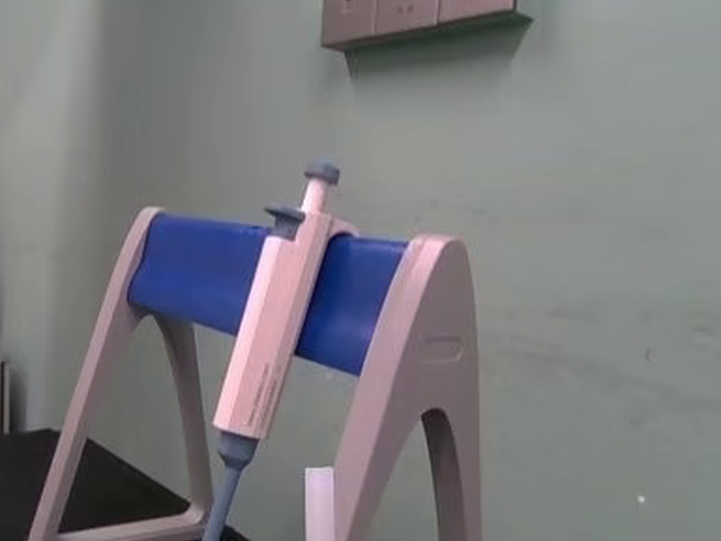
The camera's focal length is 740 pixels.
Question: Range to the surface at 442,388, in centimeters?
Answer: Looks like 35 centimeters.

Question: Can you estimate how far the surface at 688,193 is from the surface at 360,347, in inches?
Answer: They're about 16 inches apart.

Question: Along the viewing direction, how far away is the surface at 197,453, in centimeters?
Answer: It's about 60 centimeters away.

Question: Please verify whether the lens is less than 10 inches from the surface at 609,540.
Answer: No

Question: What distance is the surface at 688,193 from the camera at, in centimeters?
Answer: Estimated at 65 centimeters.

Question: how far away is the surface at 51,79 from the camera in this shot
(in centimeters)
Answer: I'd say 153 centimeters.

